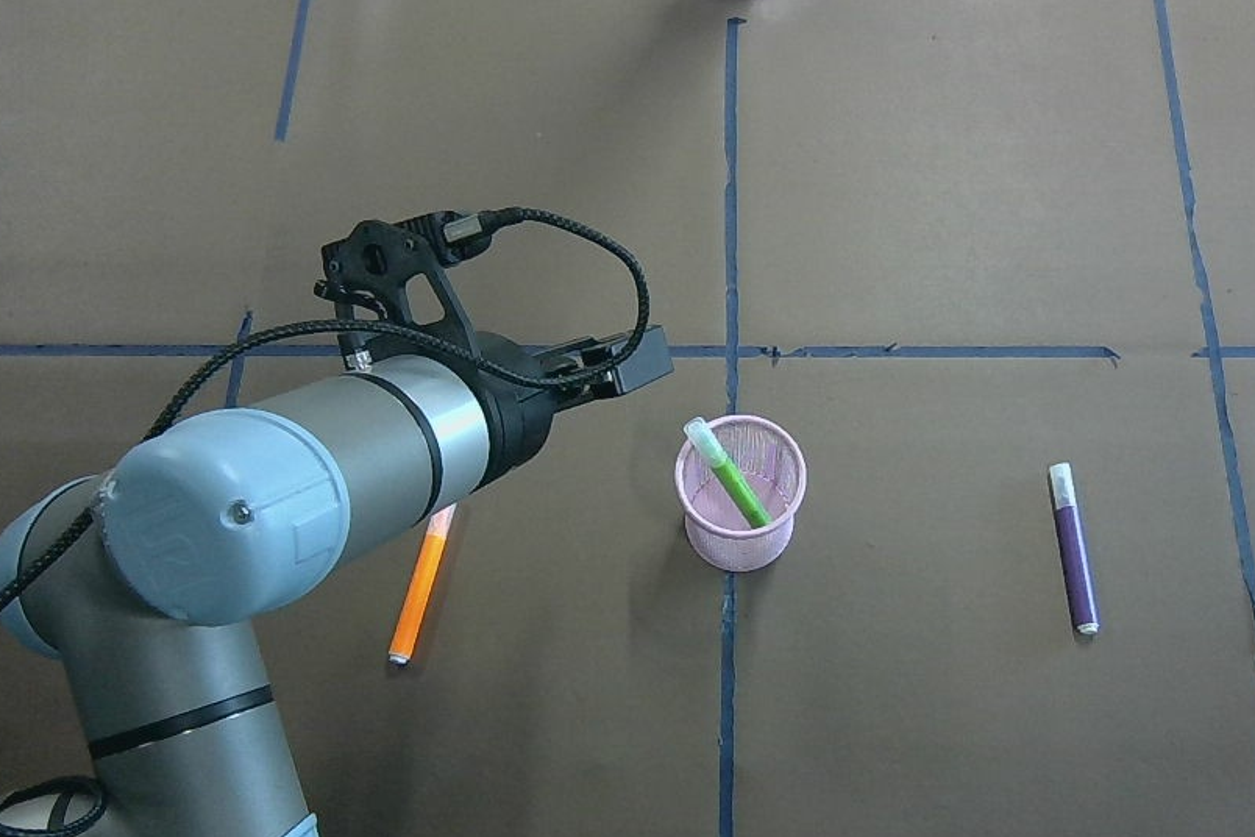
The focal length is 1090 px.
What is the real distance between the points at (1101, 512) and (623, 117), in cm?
54.0
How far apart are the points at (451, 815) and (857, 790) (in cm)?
28.6
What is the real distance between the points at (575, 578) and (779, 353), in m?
0.247
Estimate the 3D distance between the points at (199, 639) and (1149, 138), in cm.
86.7
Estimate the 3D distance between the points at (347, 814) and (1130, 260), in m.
0.759
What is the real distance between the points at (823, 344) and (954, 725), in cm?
32.2
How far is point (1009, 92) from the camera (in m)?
0.990
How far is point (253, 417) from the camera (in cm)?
41.1
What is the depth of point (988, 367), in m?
0.894
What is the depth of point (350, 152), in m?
0.965
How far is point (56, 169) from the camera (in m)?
0.954
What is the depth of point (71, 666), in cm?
45.2
